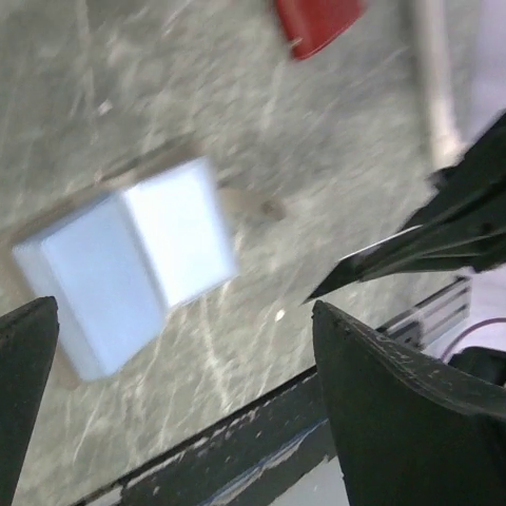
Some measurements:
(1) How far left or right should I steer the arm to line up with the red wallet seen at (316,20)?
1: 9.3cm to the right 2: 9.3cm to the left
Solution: 1: 9.3cm to the right
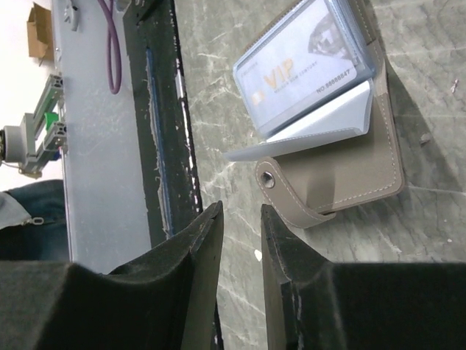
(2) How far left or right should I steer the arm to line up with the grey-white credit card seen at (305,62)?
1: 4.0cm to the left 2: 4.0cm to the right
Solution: 2: 4.0cm to the right
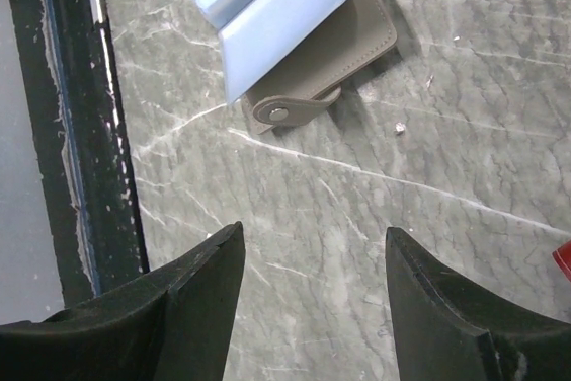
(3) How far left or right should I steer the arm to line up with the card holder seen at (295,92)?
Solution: 1.4cm to the left
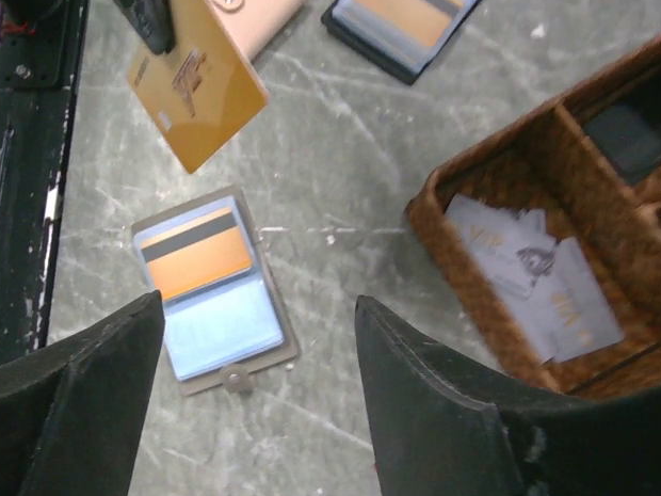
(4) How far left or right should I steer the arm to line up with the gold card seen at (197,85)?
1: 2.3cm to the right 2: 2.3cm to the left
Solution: 2: 2.3cm to the left
